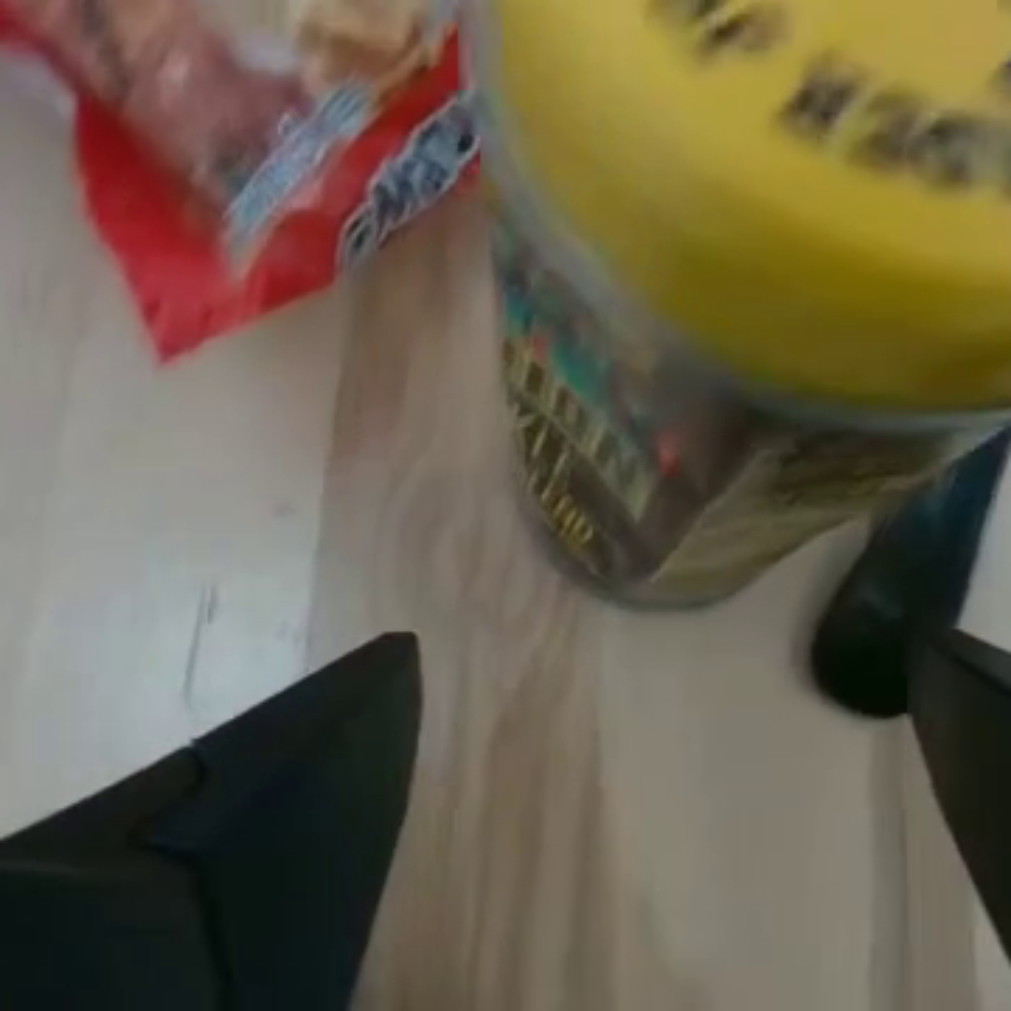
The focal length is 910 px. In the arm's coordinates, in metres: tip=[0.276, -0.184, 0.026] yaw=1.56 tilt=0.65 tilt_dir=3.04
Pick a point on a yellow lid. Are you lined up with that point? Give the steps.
Yellow lid: pixel (818, 282)
Where the gripper would land, going straight down: (647, 702)
Error right in the picture ≈ -0.004 m
Error up in the picture ≈ 0.010 m
Picture right, in the arm's axes = (cos(yaw), sin(yaw)) = (cos(1.56), sin(1.56)) = (0.011, 1.000)
Picture up, in the arm's axes = (-sin(yaw), cos(yaw)) = (-1.000, 0.011)
Move = error right × picture right + error up × picture up = -0.004 × (0.011, 1.000) + 0.010 × (-1.000, 0.011) = (-0.010, -0.004) m
Target = tip + move = (0.276, -0.184) + (-0.010, -0.004) = (0.266, -0.188) m
Length of the move = √((-0.010)² + (-0.004)²) = 0.011 m
Lined up (within 0.02 m)? 0.011 < 0.02, so yes
